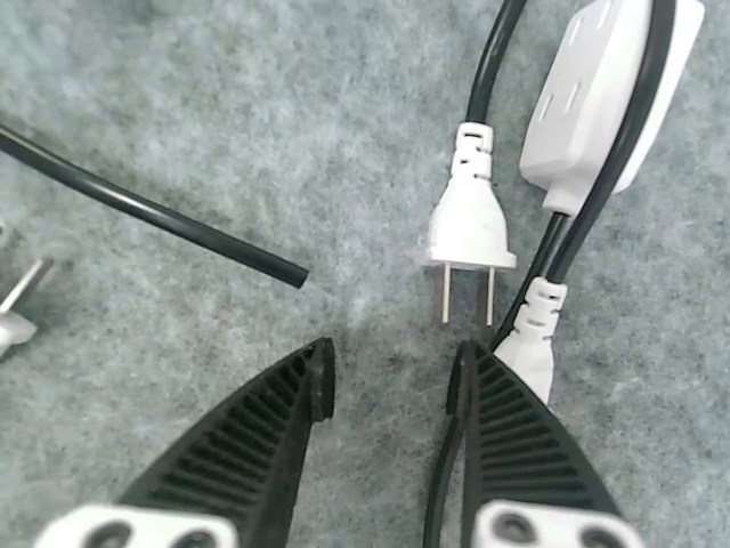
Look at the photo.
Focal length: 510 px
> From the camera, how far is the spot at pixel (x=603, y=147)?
Roughly 0.114 meters.
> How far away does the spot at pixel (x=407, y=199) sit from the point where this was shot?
Close to 0.133 meters.
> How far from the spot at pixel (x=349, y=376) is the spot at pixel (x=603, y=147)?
I get 0.080 meters.
